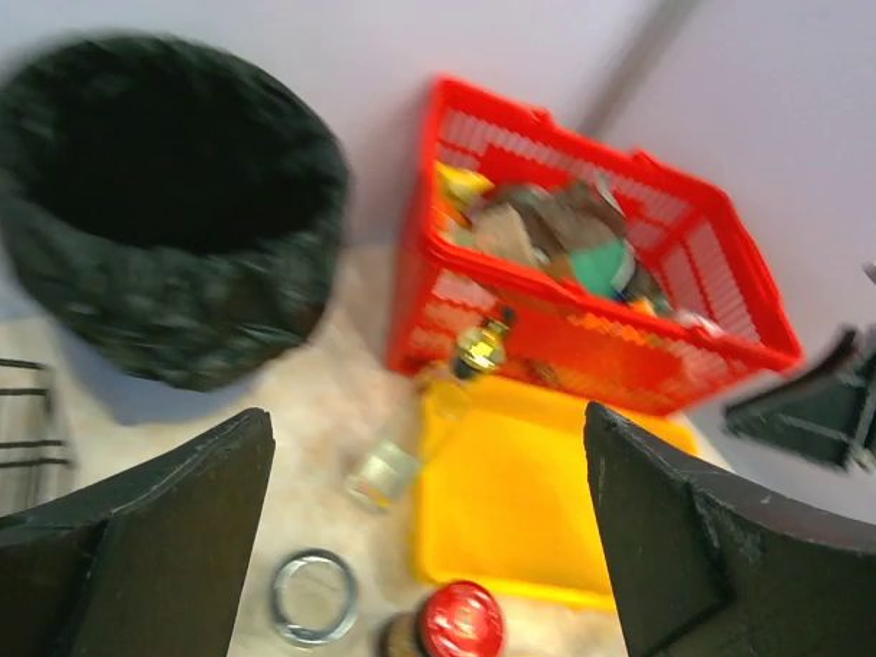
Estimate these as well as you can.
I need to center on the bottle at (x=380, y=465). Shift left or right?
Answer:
left
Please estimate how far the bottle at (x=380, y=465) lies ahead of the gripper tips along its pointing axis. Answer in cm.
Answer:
19.9 cm
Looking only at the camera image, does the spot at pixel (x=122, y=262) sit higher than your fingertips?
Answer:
yes
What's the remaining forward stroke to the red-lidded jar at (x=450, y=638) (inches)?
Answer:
0.8 in
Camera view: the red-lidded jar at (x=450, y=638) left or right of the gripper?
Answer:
right
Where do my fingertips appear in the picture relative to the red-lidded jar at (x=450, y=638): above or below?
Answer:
above
